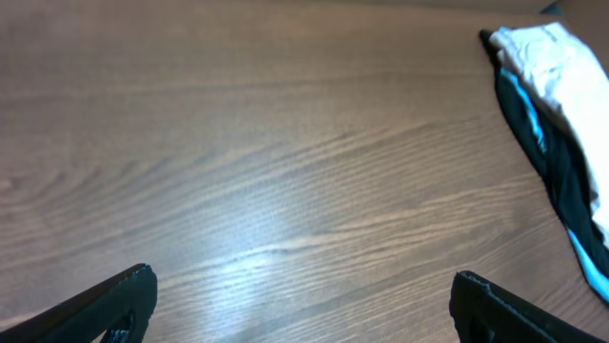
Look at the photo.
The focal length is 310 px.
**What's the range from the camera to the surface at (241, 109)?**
Approximately 0.394 m.

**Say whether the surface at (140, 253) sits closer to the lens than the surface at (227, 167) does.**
Yes.

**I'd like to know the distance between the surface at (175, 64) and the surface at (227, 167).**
Approximately 0.154 m.

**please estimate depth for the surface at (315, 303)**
Approximately 0.327 m.

